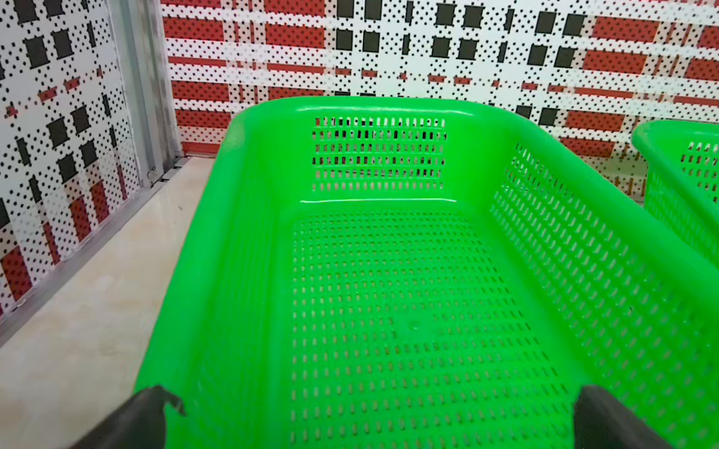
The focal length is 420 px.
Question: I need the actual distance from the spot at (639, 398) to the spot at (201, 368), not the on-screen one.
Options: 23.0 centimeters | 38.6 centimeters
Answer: 23.0 centimeters

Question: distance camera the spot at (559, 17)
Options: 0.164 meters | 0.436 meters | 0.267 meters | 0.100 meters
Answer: 0.436 meters

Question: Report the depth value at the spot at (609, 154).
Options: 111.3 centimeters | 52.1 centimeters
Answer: 52.1 centimeters

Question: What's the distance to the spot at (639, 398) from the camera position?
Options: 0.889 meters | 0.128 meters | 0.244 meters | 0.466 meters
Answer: 0.244 meters

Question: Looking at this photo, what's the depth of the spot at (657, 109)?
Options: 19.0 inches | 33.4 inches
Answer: 19.0 inches

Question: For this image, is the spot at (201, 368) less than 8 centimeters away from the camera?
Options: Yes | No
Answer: No

